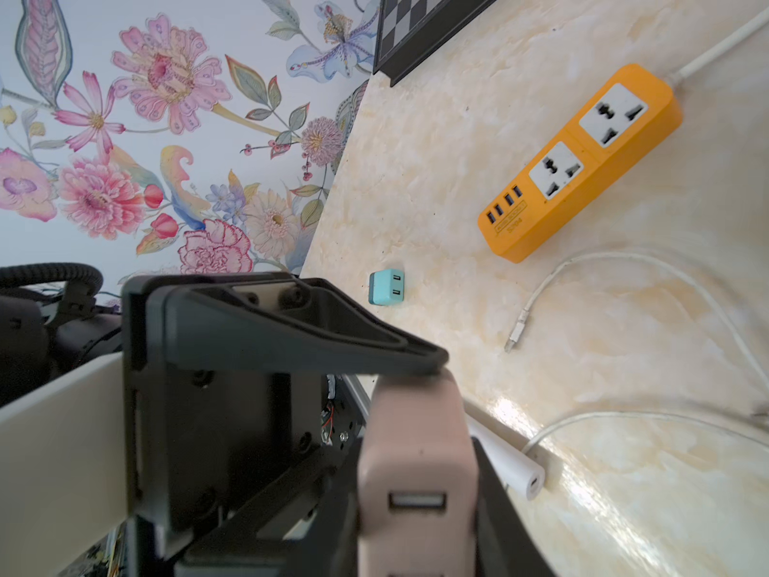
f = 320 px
| estimated depth of the teal adapter at (388, 281) (cm) | 42 |
| the teal adapter at (388, 281) width across (cm) | 5 |
